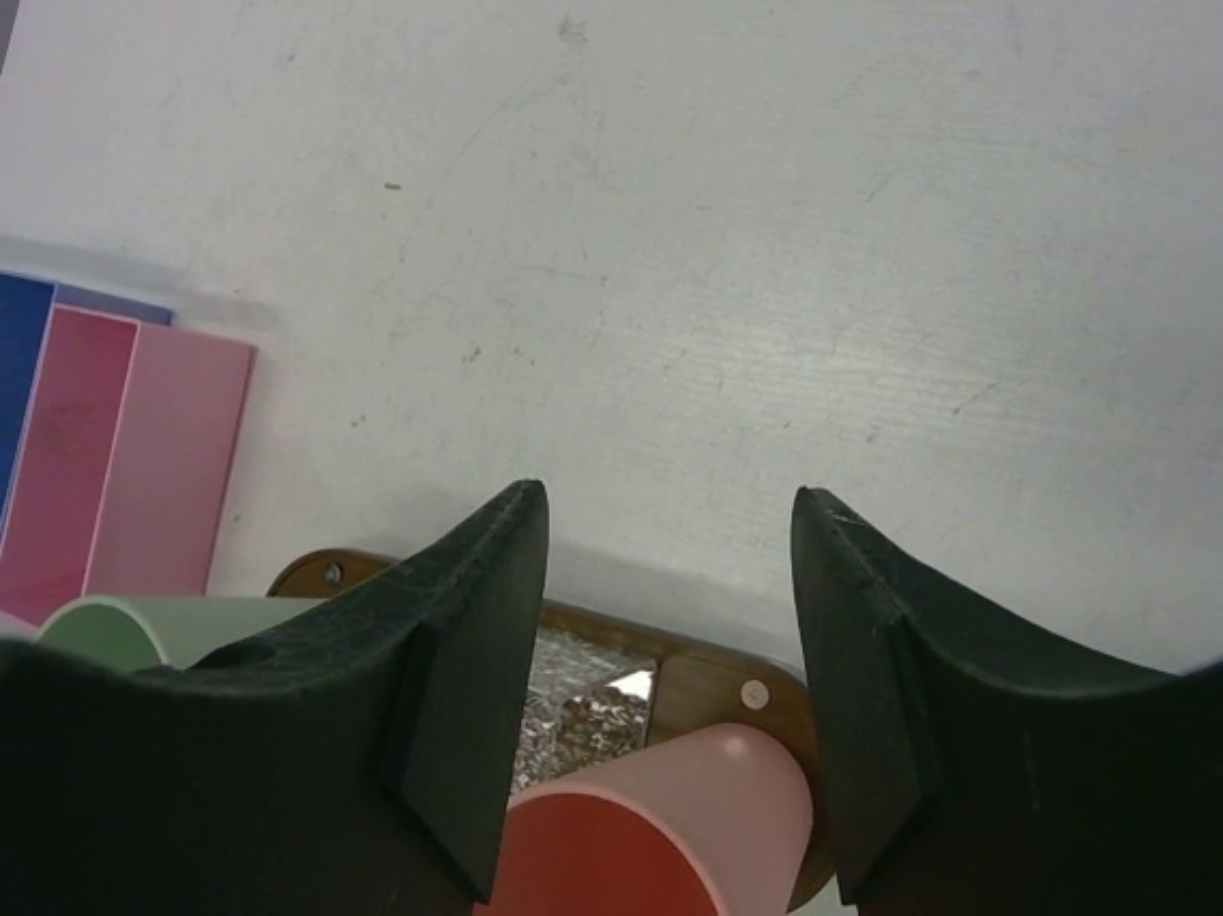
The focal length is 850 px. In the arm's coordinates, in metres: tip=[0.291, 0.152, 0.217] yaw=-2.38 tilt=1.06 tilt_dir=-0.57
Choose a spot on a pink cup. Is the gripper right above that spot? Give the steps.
Pink cup: at (694, 824)
Spot straight below the gripper: (872, 514)
Gap right in the image ≈ -0.023 m
Gap up in the image ≈ -0.080 m
Image right, in the arm's axes = (cos(yaw), sin(yaw)) = (cos(-2.38), sin(-2.38)) = (-0.724, -0.690)
Image up, in the arm's axes = (-sin(yaw), cos(yaw)) = (0.690, -0.724)
Move = gap right * image right + gap up * image up = -0.023 * (-0.724, -0.690) + (-0.080) * (0.690, -0.724) = (-0.039, 0.074) m
Goal = tip + move = (0.291, 0.152) + (-0.039, 0.074) = (0.252, 0.226) m
Distance to move = sqrt((-0.039)^2 + 0.074^2) = 0.084 m
Lined up (within 0.02 m)? 0.084 >= 0.02, so no
